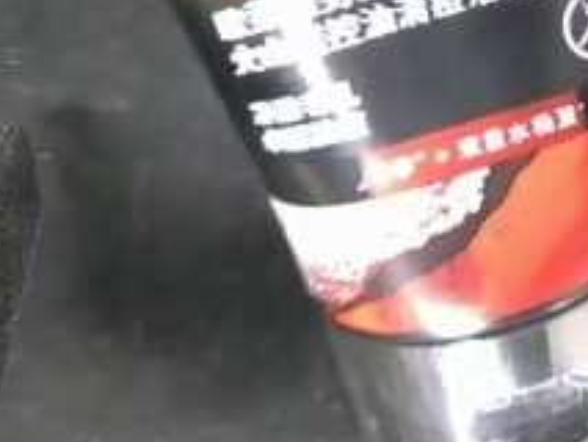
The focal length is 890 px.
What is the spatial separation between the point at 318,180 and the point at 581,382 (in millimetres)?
46

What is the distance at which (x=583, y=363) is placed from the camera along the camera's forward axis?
0.121 m

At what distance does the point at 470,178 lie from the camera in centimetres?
10.9

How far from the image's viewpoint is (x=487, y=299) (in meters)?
0.114

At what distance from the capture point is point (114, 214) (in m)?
0.147

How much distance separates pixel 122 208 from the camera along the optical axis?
0.146 m

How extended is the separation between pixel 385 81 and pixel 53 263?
0.072 metres

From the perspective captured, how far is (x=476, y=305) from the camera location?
0.114m

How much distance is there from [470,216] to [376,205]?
12mm

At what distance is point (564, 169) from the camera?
0.110 metres

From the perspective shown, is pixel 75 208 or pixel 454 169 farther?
pixel 75 208

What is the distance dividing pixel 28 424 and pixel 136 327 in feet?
0.098

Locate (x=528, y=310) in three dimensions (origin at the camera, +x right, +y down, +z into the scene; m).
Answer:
(0.030, 0.011, 0.115)

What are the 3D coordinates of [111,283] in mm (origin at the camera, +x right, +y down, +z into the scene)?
(-31, 11, 154)

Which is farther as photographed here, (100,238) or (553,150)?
(100,238)

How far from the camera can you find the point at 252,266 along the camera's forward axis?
0.158m

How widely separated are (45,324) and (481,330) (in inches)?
3.09

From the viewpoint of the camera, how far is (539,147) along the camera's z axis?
0.357ft

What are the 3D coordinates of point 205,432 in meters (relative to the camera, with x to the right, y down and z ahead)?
(-0.017, 0.042, 0.179)

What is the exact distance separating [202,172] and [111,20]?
30mm
